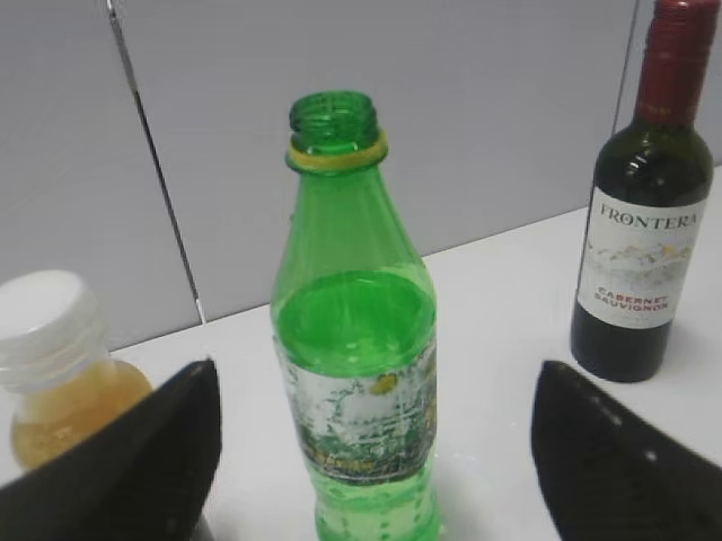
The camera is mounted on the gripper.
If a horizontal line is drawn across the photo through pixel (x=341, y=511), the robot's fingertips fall above it.
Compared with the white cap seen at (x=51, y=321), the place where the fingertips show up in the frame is lower.
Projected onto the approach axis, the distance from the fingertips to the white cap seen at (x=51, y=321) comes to 6.3 cm.
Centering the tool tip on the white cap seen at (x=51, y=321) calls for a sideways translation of 10.6 cm to the left.
